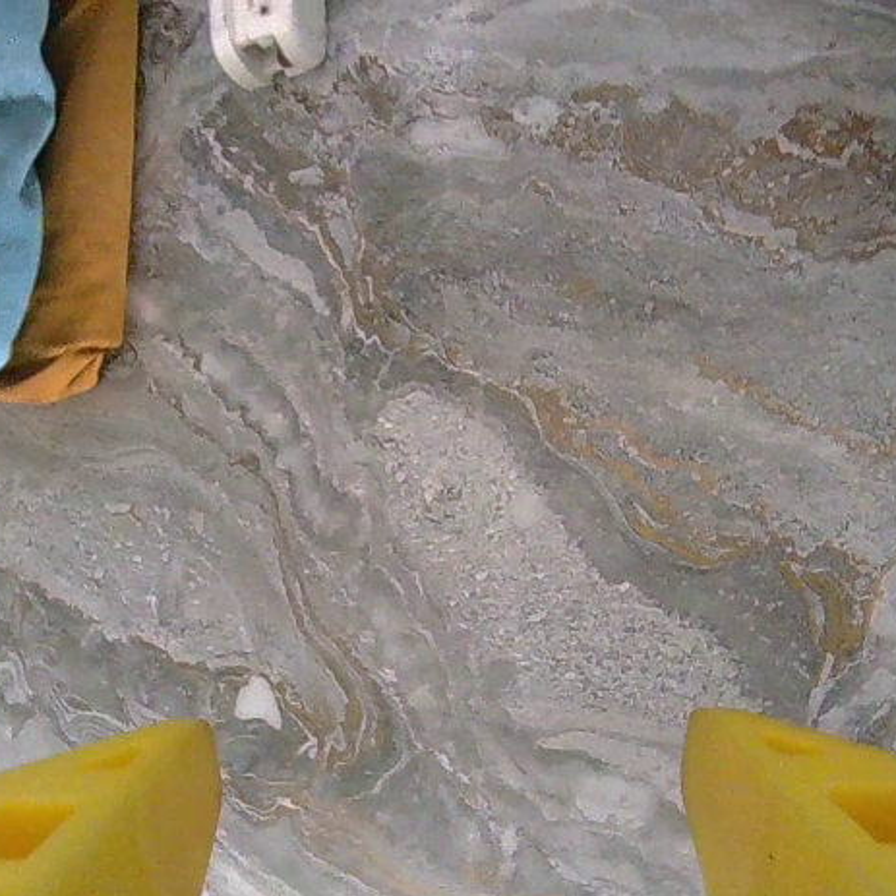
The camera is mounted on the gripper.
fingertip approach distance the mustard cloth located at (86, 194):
10.2 inches
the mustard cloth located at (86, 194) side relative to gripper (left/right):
left
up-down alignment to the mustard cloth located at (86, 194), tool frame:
1.6 inches up
